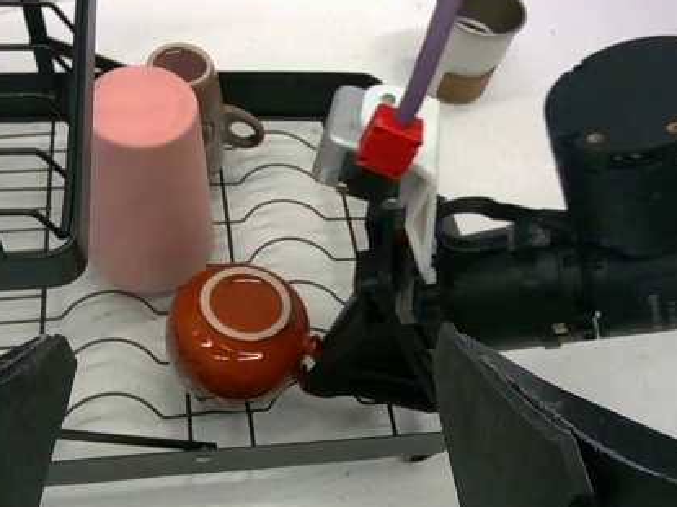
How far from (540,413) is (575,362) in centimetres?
40.9

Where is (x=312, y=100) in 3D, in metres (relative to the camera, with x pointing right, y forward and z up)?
(-0.022, 0.509, 0.121)

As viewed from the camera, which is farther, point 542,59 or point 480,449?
point 542,59

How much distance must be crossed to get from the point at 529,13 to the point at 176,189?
50.7cm

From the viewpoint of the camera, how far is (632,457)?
73mm

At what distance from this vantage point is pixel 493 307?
0.912 feet

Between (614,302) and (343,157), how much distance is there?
0.124 metres

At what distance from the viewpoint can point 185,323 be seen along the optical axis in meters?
0.338

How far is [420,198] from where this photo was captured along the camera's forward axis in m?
0.251

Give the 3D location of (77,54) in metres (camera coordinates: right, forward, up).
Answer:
(-0.091, 0.215, 0.069)

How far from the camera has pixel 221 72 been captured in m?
0.474

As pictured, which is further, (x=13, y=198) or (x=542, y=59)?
(x=542, y=59)

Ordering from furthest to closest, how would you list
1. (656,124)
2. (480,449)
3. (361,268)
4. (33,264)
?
1. (361,268)
2. (656,124)
3. (33,264)
4. (480,449)

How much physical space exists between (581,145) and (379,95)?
0.079 m

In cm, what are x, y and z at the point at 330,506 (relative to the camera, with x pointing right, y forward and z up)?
(-0.5, 38.8, -15.6)

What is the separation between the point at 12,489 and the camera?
113 mm

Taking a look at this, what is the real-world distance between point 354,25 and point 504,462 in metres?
0.589

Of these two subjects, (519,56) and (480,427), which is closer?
(480,427)

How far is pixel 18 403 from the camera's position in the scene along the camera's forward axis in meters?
0.116

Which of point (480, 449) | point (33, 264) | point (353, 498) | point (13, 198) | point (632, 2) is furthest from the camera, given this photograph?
point (632, 2)

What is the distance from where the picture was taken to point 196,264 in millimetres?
400

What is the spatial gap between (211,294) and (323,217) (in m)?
0.152

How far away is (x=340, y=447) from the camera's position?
0.349m
